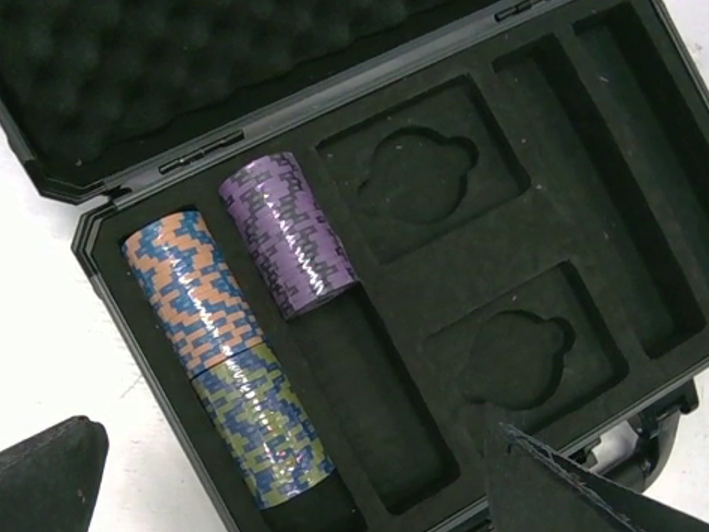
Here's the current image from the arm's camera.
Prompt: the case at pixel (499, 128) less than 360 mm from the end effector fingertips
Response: Yes

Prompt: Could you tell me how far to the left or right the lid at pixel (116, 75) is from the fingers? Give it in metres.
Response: Left: 0.084 m

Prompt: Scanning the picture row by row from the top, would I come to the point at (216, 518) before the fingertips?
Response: No

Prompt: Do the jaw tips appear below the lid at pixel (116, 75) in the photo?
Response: Yes

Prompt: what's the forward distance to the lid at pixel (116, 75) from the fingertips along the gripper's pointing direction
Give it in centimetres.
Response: 19.5 cm

